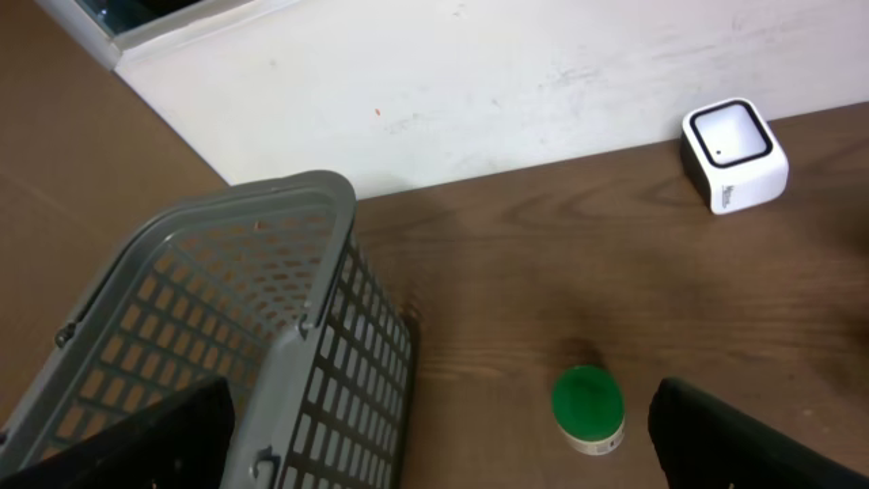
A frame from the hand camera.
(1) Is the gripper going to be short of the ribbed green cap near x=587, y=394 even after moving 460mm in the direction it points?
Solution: no
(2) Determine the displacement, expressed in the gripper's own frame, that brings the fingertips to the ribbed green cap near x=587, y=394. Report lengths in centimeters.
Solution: right by 14.0, down by 23.6, forward by 24.0
